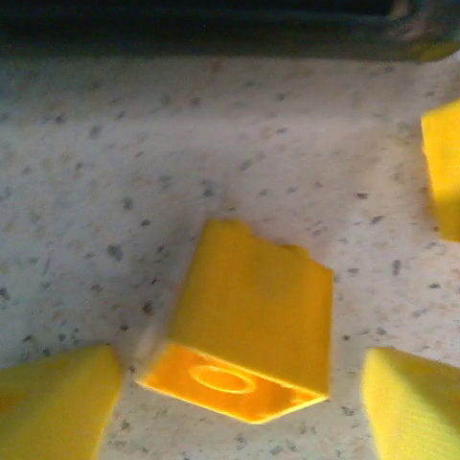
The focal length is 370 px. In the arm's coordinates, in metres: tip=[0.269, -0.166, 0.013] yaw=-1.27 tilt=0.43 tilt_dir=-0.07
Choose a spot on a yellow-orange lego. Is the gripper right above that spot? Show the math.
Yellow-orange lego: at (244, 321)
Going straight down, the gripper lands at: (235, 366)
Offset right in the picture ≈ -0.001 m
Offset up in the picture ≈ 0.017 m
Picture right, in the arm's axes = (cos(yaw), sin(yaw)) = (cos(-1.27), sin(-1.27)) = (0.296, -0.955)
Picture up, in the arm's axes = (-sin(yaw), cos(yaw)) = (0.955, 0.296)
Move = offset right × picture right + offset up × picture up = -0.001 × (0.296, -0.955) + 0.017 × (0.955, 0.296) = (0.016, 0.006) m
Goal = tip + move = (0.269, -0.166) + (0.016, 0.006) = (0.285, -0.160) m
Distance to move = √(0.016² + 0.006²) = 0.017 m
Lined up (within 0.02 m)? 0.017 < 0.02, so yes
